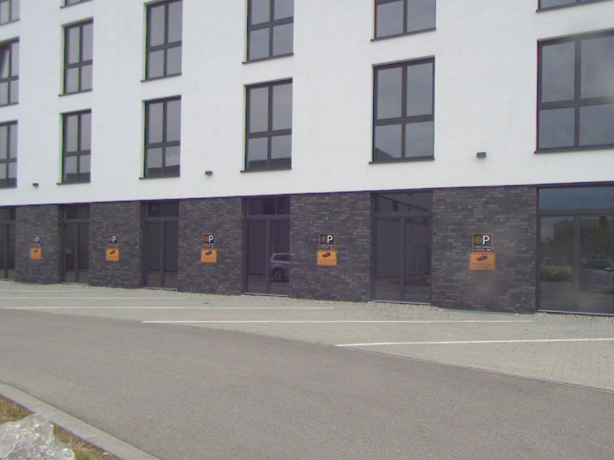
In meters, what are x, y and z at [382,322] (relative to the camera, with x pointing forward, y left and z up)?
(10.41, -1.41, -1.68)

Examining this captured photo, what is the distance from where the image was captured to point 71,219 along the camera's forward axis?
20245 millimetres

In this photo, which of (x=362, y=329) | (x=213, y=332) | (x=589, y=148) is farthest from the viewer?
(x=589, y=148)

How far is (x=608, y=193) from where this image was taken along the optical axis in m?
12.4

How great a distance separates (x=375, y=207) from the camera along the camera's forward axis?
1510 centimetres

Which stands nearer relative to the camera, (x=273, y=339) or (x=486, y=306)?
(x=273, y=339)

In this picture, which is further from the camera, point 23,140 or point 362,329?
point 23,140

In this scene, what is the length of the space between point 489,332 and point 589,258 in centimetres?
505

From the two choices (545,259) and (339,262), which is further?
(339,262)

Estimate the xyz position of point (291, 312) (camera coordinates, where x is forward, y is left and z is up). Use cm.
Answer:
(1154, 33, -166)

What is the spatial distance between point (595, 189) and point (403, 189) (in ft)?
14.8

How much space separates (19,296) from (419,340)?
423 inches

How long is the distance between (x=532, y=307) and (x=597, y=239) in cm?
203

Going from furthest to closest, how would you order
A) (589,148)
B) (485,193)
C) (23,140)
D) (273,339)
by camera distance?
(23,140) → (485,193) → (589,148) → (273,339)

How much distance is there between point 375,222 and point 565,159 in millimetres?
4919

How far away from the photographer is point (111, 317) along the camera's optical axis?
10.6m

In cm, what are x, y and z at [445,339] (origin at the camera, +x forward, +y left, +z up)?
(851, -213, -163)

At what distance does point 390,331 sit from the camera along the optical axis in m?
9.24

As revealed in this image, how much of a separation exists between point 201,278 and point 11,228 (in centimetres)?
967

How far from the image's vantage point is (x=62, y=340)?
8.03 m

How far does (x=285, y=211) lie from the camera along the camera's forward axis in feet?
52.8

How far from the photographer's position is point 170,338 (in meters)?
8.35

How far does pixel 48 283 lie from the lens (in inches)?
738
